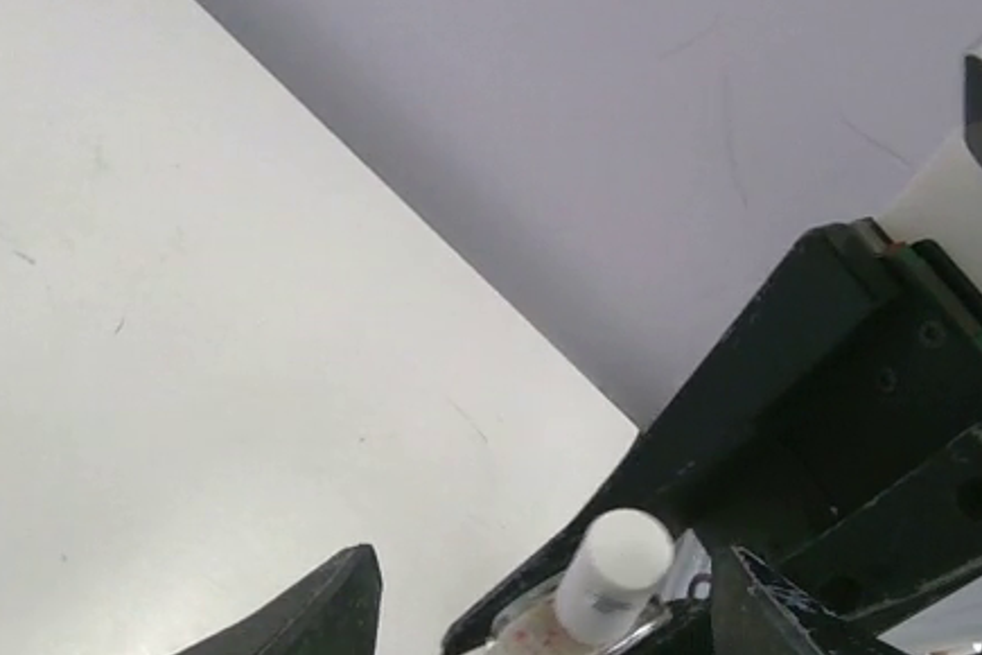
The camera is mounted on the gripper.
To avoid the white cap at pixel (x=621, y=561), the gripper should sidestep left.
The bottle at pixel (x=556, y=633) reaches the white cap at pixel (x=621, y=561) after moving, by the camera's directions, 12 mm right, 17 mm up and 22 mm back.
